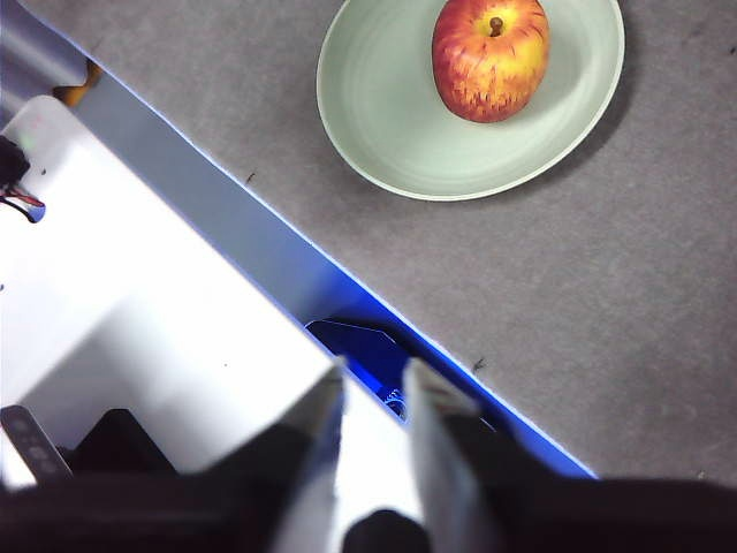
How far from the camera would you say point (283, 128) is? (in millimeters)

Approximately 396 mm

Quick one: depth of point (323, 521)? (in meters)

Approximately 0.109 m

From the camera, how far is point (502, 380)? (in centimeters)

Approximately 31.3 cm

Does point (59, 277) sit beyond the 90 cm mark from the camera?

No

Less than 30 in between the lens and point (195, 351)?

Yes

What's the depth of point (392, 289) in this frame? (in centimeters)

Approximately 34.5 cm

